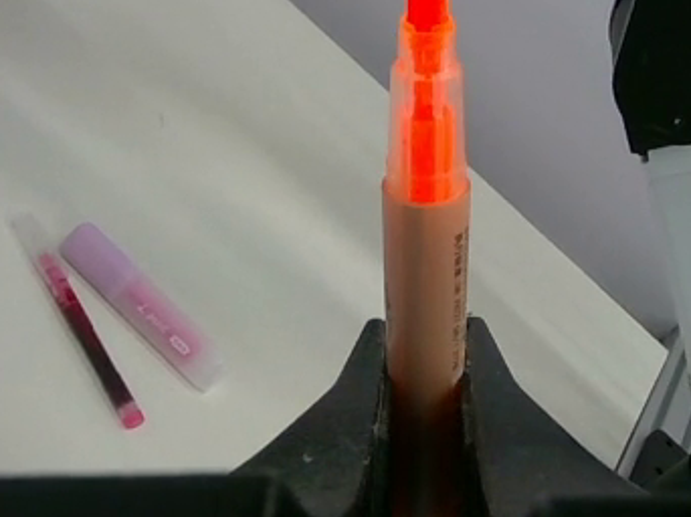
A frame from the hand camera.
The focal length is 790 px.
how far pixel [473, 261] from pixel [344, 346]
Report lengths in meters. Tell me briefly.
Somewhere around 0.19 m.
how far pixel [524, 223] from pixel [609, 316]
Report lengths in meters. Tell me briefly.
Somewhere around 0.12 m.
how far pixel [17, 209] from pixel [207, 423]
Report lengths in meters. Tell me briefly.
Somewhere around 0.17 m.
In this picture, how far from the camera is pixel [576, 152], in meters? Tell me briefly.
Somewhere near 0.80 m.
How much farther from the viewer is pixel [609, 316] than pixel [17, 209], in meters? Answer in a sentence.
It's 0.26 m deeper.
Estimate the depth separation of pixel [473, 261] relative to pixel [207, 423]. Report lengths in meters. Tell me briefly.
Roughly 0.24 m farther from the camera.
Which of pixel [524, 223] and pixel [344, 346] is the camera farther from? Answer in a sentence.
Pixel [524, 223], it's more distant.
